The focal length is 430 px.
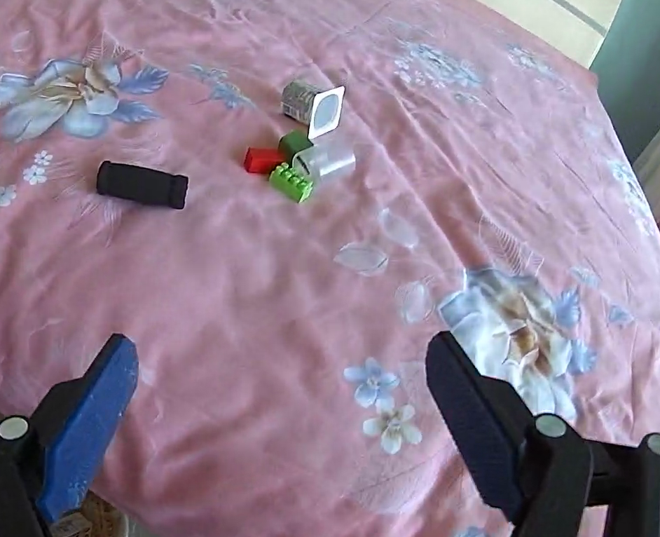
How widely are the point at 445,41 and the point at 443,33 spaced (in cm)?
8.4

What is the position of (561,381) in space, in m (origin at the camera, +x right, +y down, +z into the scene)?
(0.264, 0.132, 0.427)

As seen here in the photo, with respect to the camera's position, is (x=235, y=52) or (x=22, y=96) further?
(x=235, y=52)

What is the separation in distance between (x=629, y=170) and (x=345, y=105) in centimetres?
92.5

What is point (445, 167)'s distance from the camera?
0.587 m

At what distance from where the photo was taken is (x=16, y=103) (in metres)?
0.382

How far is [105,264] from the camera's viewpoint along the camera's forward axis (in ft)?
1.032

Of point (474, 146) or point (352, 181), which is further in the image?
point (474, 146)

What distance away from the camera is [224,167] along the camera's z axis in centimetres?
44.4

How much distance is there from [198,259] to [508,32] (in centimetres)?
170.8

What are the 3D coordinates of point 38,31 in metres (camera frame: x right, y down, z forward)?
(-0.453, -0.368, 0.485)

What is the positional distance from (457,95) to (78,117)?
2.283ft

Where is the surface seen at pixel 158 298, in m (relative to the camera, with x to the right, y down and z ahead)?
(-0.133, 0.025, 0.317)

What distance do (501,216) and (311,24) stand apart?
0.552 m

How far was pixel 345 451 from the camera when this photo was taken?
0.980ft

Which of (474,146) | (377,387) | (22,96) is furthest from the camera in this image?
(474,146)

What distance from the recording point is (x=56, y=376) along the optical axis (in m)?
0.269

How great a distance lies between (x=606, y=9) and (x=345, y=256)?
207.3cm

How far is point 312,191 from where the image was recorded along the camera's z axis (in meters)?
0.468

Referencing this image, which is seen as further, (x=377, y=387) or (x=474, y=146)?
(x=474, y=146)

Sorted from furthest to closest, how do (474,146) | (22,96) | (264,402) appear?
(474,146) → (22,96) → (264,402)

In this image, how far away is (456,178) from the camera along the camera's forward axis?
57.7 centimetres

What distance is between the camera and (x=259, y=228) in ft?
1.329
